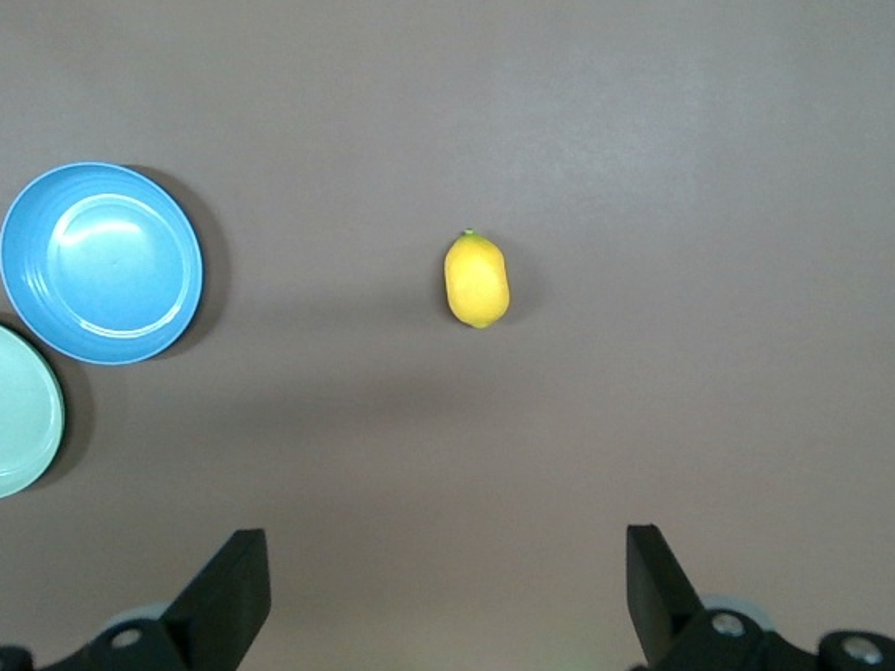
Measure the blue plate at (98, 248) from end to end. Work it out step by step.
Actual size ≈ 19.7 cm
Endpoints: (101, 163), (101, 363)
Apparent size = 363 - 163 = 200 px
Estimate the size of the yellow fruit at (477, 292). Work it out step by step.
Actual size ≈ 9.2 cm
Endpoints: (467, 230), (483, 327)
Apparent size = √((483 - 467)² + (327 - 230)²) = 98 px
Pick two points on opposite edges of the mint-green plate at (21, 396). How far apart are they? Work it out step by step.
Actual size ≈ 16.2 cm
Endpoints: (22, 339), (22, 489)
Apparent size = 489 - 339 = 150 px
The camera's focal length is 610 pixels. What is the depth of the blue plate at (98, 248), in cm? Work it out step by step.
Distance from the camera = focal length × actual size / apparent size = 610 × 19.7 / 200 = 60.1 cm
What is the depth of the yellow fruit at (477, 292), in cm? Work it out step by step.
Distance from the camera = focal length × actual size / apparent size = 610 × 9.2 / 98 = 57.3 cm
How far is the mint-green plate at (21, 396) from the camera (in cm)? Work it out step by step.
Distance from the camera = focal length × actual size / apparent size = 610 × 16.2 / 150 = 65.9 cm
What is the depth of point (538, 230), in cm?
60.1
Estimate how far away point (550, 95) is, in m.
0.578
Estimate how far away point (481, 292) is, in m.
0.554
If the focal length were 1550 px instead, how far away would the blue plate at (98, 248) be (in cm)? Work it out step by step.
Distance from the camera = focal length × actual size / apparent size = 1550 × 19.7 / 200 = 152.7 cm
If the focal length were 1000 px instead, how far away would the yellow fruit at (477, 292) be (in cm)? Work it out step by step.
Distance from the camera = focal length × actual size / apparent size = 1000 × 9.2 / 98 = 93.9 cm
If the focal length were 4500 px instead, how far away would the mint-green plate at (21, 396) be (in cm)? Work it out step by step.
Distance from the camera = focal length × actual size / apparent size = 4500 × 16.2 / 150 = 486.0 cm
